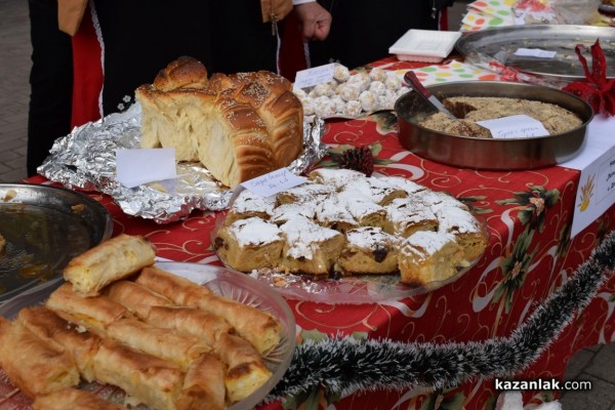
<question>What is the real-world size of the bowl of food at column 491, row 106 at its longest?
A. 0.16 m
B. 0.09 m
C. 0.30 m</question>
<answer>C</answer>
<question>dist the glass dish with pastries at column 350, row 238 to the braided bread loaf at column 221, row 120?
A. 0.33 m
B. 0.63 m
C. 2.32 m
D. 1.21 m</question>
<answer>A</answer>
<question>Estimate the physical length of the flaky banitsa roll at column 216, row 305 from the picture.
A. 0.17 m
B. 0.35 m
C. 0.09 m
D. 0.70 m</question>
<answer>A</answer>
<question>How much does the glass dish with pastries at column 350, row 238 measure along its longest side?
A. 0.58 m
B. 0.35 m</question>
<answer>B</answer>
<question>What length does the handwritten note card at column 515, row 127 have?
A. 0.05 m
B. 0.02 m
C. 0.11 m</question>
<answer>C</answer>
